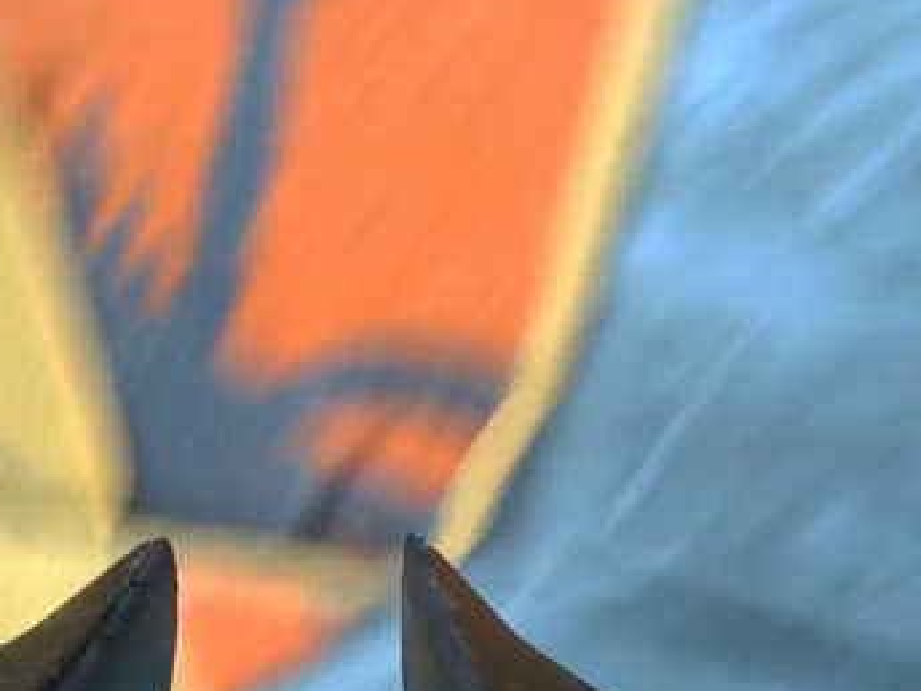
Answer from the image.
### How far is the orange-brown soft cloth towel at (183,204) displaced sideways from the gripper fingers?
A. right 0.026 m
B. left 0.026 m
B. left 0.026 m

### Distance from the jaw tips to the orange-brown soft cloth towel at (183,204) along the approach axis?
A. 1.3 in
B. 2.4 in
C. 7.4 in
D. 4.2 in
D. 4.2 in

